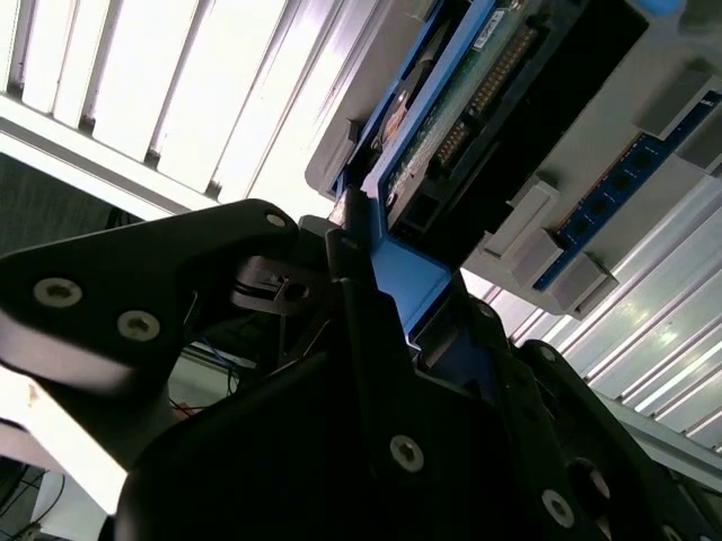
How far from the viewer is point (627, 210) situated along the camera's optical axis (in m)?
0.270

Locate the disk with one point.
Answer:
(452, 112)

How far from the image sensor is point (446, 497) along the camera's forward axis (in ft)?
0.210

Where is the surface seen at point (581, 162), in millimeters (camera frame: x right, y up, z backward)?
(128, 61, -257)

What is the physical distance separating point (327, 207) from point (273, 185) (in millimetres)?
36

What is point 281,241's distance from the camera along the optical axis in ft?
0.344

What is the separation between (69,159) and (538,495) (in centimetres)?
30.3

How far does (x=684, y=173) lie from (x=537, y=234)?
8.8 cm

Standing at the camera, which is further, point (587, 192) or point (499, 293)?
point (499, 293)

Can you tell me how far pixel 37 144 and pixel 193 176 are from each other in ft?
0.304

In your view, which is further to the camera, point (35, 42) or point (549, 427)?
point (35, 42)

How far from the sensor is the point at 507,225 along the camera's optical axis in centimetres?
27.1

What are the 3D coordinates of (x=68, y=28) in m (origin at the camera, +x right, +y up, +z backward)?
(-0.152, 0.125, -0.230)

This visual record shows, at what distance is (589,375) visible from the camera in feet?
1.151

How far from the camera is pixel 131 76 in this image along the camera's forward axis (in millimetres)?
242

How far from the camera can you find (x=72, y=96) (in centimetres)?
24.8

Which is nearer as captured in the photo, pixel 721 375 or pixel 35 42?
pixel 35 42

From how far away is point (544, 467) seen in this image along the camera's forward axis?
72 mm
